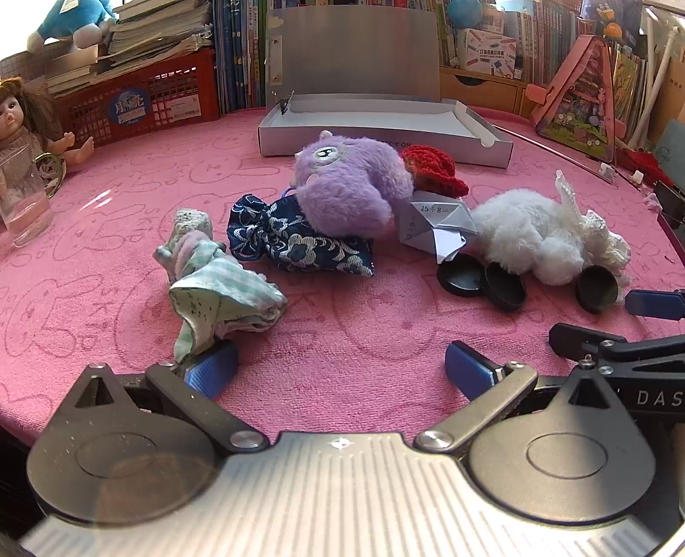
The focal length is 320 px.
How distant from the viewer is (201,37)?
38.3cm

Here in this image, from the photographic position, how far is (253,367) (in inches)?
5.81

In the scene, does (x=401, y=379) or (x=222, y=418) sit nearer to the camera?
(x=222, y=418)

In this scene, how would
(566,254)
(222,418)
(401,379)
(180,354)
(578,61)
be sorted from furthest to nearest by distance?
(578,61), (566,254), (401,379), (180,354), (222,418)

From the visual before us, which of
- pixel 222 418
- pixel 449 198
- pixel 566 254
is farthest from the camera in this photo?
pixel 449 198

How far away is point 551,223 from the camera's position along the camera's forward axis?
18.1 centimetres

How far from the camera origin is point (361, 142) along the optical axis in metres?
0.19

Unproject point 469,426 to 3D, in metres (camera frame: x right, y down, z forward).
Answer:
(0.030, 0.037, 0.065)

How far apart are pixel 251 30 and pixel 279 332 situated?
55.2cm

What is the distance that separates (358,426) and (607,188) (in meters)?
0.47

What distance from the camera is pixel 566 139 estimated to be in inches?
18.31

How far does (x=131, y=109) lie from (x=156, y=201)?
0.39 metres

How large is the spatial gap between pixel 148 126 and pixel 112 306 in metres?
0.50

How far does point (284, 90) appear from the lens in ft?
1.61

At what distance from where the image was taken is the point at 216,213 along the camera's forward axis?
0.823ft

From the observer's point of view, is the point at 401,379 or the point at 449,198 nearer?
the point at 401,379

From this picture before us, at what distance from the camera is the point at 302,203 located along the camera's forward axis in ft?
0.56

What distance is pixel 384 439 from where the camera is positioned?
61mm

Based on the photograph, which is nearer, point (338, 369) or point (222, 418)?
point (222, 418)

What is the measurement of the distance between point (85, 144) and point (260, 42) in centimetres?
35.6

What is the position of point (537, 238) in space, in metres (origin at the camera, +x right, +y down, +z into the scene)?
(0.122, -0.019, 0.173)

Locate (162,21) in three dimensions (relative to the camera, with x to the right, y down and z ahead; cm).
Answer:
(-32.0, -43.9, 36.9)

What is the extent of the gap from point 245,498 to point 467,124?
52.4 cm
